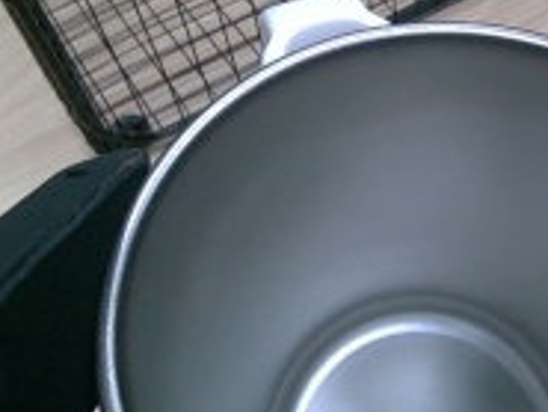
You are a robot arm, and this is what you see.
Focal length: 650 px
How far do you reckon the shiny steel cup at (460, 294) is from the spot at pixel (315, 371)?

Approximately 2.9 centimetres.

is the camera less than 5 centimetres away from the spot at pixel (425, 247)

No.

Determine whether the spot at pixel (78, 238) is positioned farther from the camera than the spot at pixel (315, 371).

No.

The spot at pixel (176, 45) and the shiny steel cup at (460, 294): which is further from the camera?

The spot at pixel (176, 45).

Distance, the spot at pixel (78, 238) to the spot at pixel (425, 247)?

Approximately 5.7 centimetres.

Please report the distance between the lens and the spot at pixel (93, 78).

Approximately 29.6 centimetres.

Of the spot at pixel (534, 327) and the spot at pixel (1, 176), which sits deeper in the scene?

The spot at pixel (1, 176).

